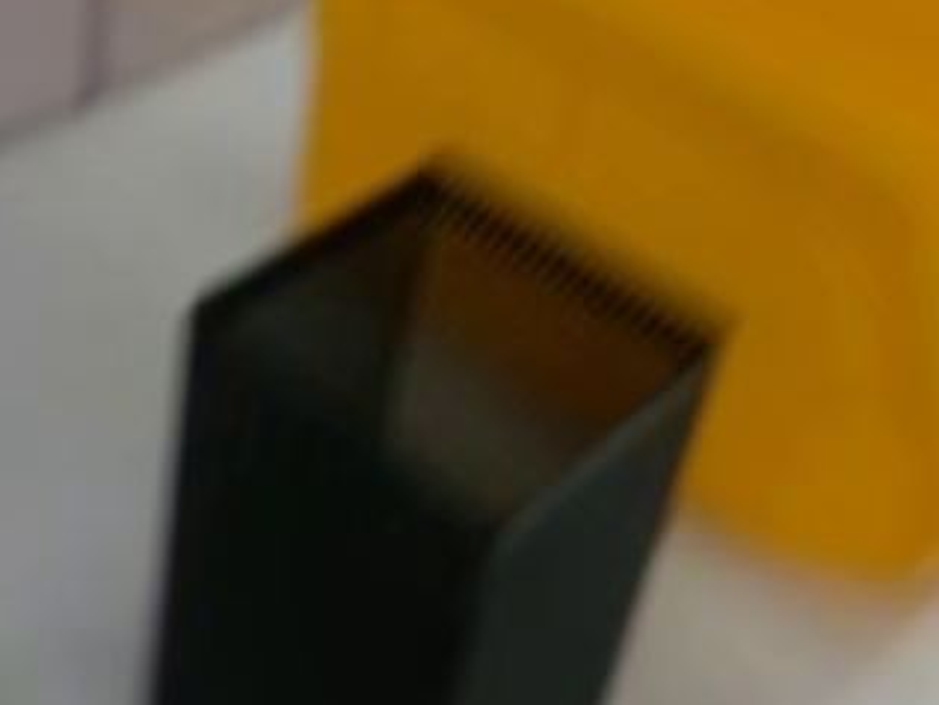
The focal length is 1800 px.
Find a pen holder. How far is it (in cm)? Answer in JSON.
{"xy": [419, 579], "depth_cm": 30.6}
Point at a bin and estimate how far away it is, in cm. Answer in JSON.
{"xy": [804, 268], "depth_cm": 39.0}
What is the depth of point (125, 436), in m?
0.446
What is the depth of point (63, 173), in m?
0.531
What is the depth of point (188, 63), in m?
0.578
